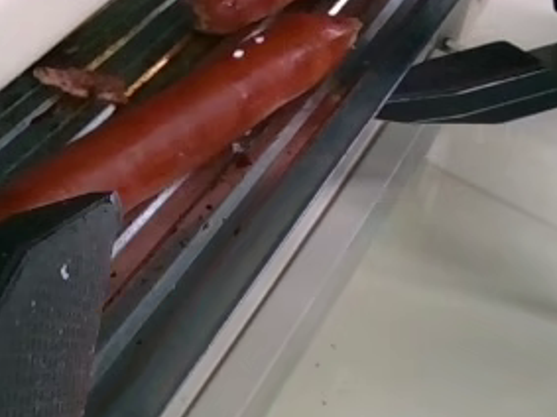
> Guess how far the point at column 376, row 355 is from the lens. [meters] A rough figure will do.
0.25
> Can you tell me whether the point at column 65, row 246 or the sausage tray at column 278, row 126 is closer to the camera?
point at column 65, row 246
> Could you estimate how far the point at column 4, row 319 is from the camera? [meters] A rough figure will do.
0.07
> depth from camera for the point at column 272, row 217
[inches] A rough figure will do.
6
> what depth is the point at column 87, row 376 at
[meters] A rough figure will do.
0.09
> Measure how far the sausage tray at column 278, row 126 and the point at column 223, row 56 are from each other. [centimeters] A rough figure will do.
2
